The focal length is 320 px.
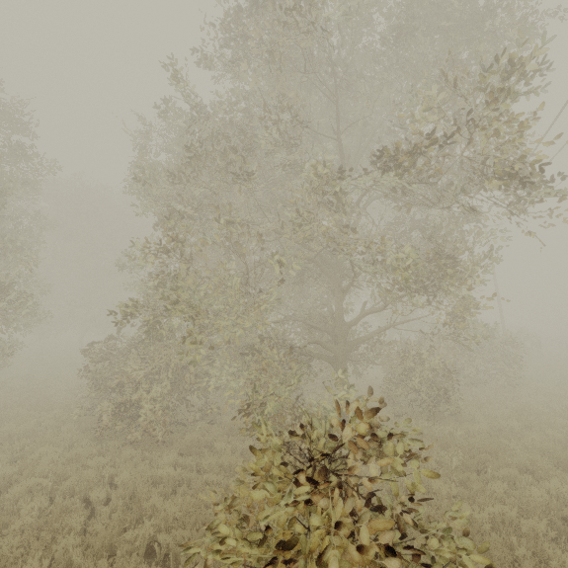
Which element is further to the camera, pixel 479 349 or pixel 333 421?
pixel 479 349

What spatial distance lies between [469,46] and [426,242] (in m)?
6.15

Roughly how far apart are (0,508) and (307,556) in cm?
842

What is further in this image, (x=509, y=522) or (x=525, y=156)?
(x=509, y=522)

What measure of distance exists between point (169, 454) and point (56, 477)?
8.86 feet

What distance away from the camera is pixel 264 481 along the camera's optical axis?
2806 mm

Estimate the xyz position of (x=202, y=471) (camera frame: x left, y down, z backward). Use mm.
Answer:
(2257, 5253, -9102)

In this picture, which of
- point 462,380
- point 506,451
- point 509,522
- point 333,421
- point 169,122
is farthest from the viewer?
point 462,380

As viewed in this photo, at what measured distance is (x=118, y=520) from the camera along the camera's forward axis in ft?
21.7

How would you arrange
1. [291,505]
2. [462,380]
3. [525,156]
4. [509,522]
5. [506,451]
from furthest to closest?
[462,380] → [506,451] → [509,522] → [525,156] → [291,505]

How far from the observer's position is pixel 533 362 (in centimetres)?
2292

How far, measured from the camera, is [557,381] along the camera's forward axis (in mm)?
17627

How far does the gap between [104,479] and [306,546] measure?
25.8ft

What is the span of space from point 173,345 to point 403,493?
774cm

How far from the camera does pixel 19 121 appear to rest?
554 inches

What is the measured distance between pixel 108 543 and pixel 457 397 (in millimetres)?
11628

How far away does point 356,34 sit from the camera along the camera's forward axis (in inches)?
329

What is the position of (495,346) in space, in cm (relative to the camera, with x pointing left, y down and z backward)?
(-1197, 349, -1768)

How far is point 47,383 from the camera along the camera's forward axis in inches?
665

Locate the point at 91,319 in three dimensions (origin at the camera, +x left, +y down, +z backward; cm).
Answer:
(1616, 295, -2711)

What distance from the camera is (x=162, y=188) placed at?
9.36 meters

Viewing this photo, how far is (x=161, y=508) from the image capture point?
6.92 meters

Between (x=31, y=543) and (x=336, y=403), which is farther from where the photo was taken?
(x=31, y=543)
